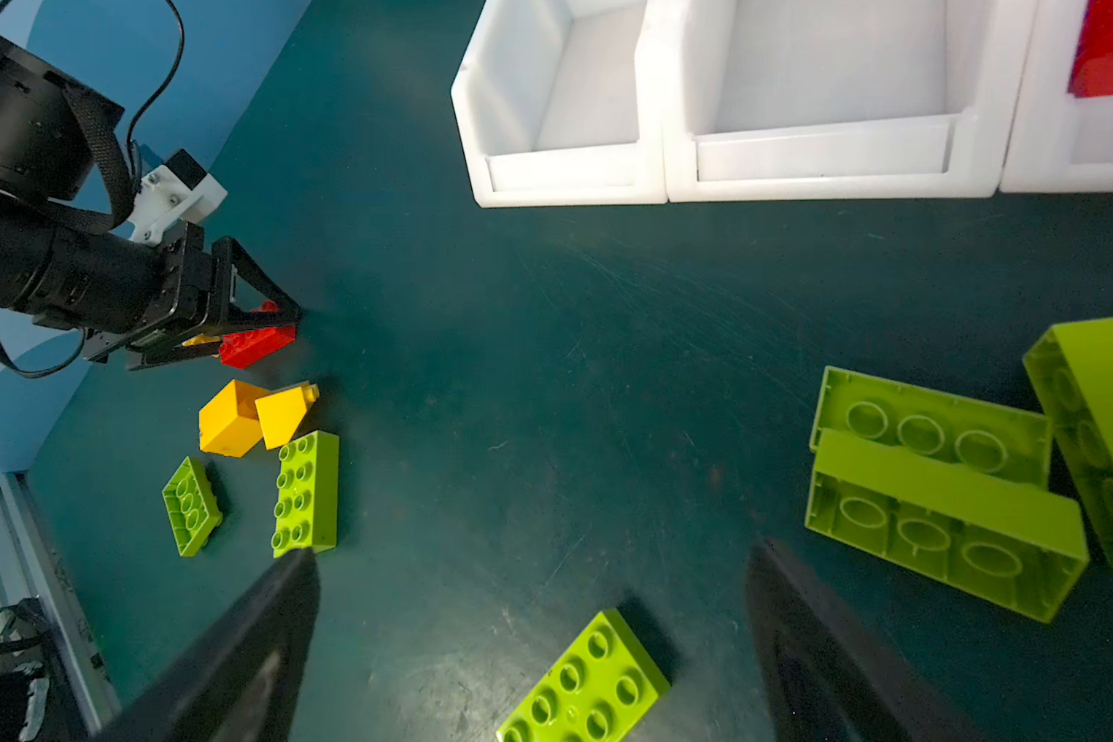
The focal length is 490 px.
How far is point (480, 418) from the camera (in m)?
0.283
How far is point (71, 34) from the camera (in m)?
0.524
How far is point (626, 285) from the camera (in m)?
0.271
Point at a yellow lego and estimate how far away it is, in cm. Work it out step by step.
Location: (230, 430)
Edge pixels: (225, 455), (238, 381)
Span in pixels = sqrt((238 - 225)**2 + (455 - 381)**2) = 75 px
Actual span ~ 5.3 cm
Depth = focal length * actual span / span in pixels = 490 * 5.3 / 75 = 34.6 cm
